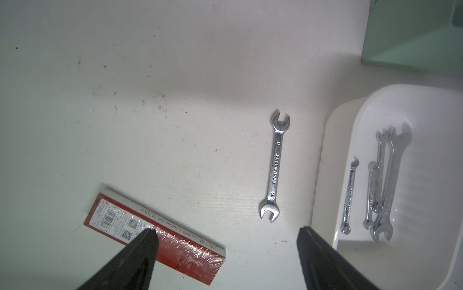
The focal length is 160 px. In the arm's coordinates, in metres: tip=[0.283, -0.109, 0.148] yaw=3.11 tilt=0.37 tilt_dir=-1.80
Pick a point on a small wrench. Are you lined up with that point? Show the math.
Small wrench: at (269, 204)
Spot straight below the gripper: (222, 169)
Error right in the image: about 0.070 m
Error up in the image: about -0.050 m
Image right, in the arm's axes = (cos(yaw), sin(yaw)) = (cos(3.11), sin(3.11)) = (-1.000, 0.032)
Image up, in the arm's axes = (-sin(yaw), cos(yaw)) = (-0.032, -1.000)
Move = error right * image right + error up * image up = 0.070 * (-1.000, 0.032) + (-0.050) * (-0.032, -1.000) = (-0.068, 0.052) m
New position = tip + move = (0.283, -0.109) + (-0.068, 0.052) = (0.215, -0.057) m
Length of the move = sqrt((-0.068)^2 + 0.052^2) = 0.086 m
Lined up (within 0.02 m)? 0.086 >= 0.02, so no
